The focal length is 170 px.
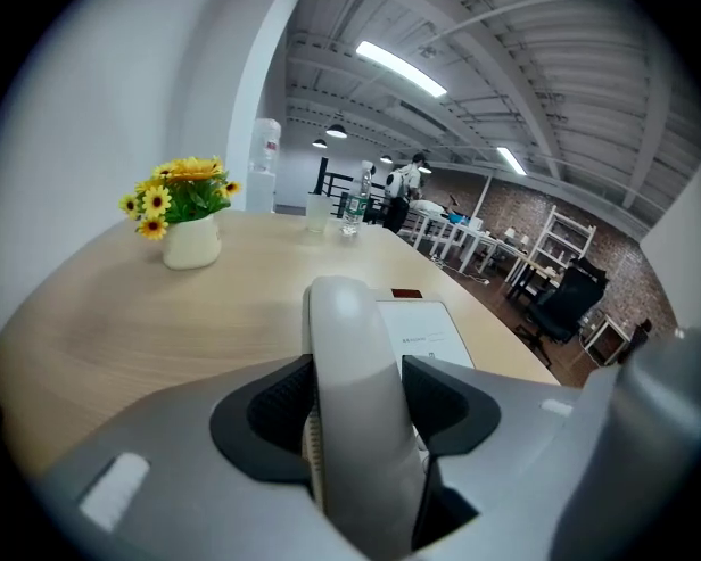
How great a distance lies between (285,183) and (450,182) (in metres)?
5.103

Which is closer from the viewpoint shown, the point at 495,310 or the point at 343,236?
the point at 343,236

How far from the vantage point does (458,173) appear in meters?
4.205

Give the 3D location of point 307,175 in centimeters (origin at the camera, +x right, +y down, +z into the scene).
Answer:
(-132.6, -322.2, 471.7)

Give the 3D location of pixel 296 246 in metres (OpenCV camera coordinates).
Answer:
(-0.125, -0.079, 0.384)

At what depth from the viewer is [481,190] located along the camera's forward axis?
3689mm

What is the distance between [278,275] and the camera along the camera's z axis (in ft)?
0.905

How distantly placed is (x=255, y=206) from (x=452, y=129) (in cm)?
408.2

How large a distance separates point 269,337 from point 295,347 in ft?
0.107

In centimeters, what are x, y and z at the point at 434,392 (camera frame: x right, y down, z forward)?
(3.5, 4.7, 6.0)

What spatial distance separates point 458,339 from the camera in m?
0.157

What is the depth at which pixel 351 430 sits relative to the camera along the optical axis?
63 mm

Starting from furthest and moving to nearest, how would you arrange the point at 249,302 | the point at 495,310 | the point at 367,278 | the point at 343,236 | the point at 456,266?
the point at 456,266 > the point at 495,310 > the point at 343,236 > the point at 367,278 > the point at 249,302

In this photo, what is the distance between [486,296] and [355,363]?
10.338 feet

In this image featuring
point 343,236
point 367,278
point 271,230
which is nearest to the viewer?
point 367,278

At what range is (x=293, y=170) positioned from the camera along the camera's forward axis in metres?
4.494

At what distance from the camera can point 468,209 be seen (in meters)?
4.132

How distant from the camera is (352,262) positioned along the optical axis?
15.10 inches

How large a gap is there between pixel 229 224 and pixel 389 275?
1.464ft

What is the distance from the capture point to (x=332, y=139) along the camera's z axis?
4430 mm

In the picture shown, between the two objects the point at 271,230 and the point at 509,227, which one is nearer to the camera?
the point at 271,230

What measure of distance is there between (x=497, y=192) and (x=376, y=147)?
3.987m
